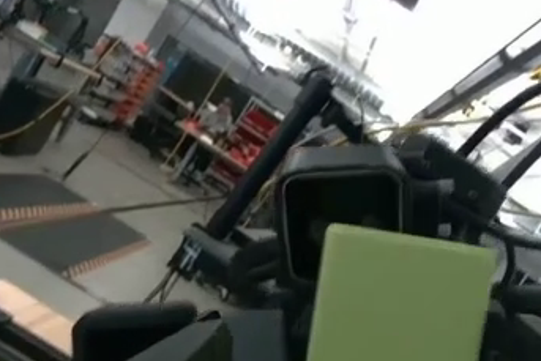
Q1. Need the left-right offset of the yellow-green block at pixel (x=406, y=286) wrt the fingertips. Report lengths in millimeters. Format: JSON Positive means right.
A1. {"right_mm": 3}

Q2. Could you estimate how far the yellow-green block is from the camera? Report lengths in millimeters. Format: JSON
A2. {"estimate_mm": 86}

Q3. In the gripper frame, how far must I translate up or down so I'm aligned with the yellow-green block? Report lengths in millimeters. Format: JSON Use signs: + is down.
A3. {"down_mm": -20}

